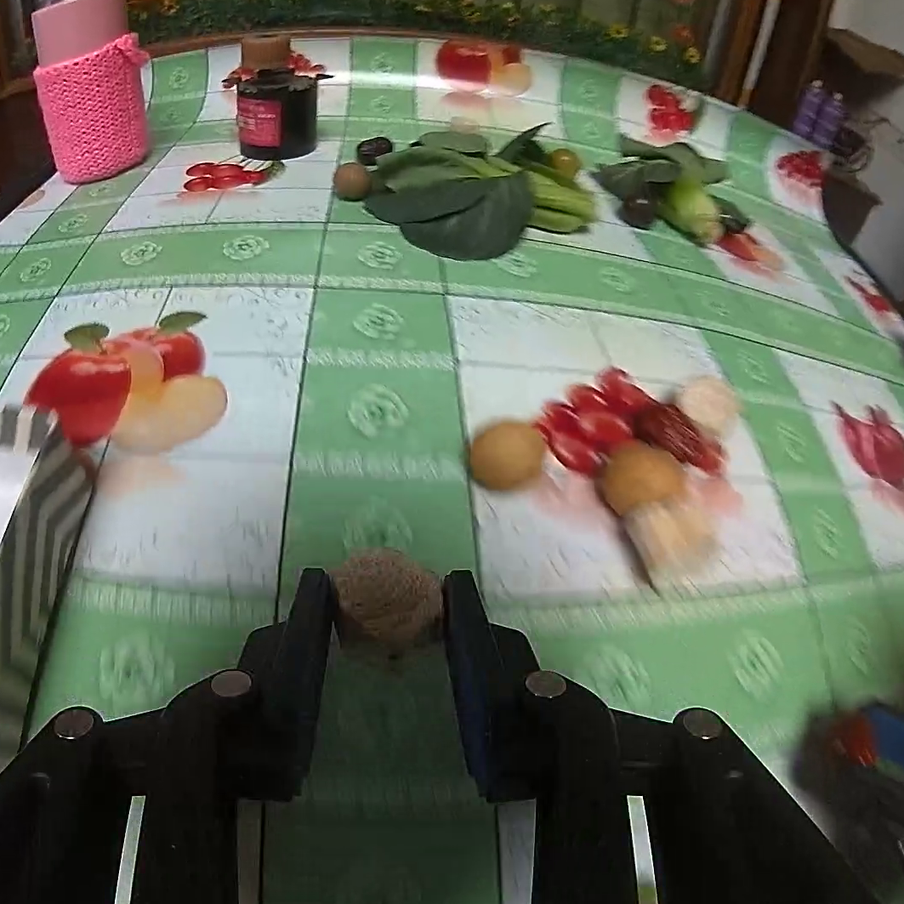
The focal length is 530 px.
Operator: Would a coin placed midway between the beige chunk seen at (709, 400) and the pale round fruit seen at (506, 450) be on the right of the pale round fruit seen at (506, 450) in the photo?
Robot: Yes
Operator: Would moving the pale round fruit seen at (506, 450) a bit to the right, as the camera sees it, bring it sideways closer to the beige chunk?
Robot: Yes
